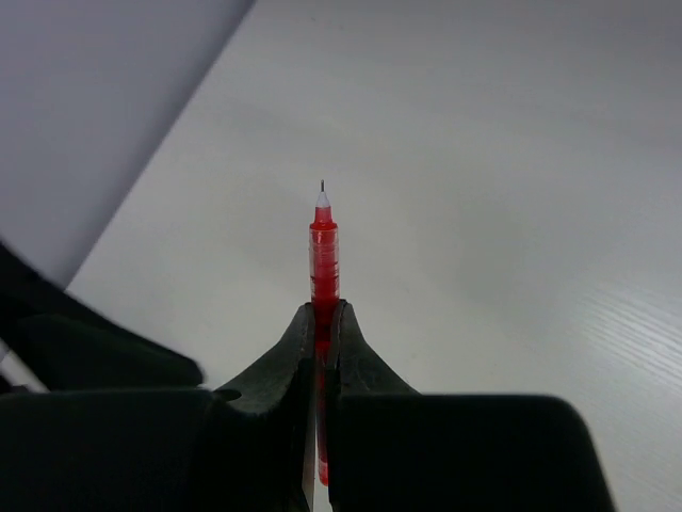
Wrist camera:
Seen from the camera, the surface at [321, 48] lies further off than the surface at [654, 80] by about 17.6 cm.
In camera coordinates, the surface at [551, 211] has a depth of 36.3 cm.
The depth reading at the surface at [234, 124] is 55.7 cm.
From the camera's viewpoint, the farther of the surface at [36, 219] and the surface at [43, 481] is the surface at [36, 219].
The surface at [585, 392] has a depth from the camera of 31.2 cm.
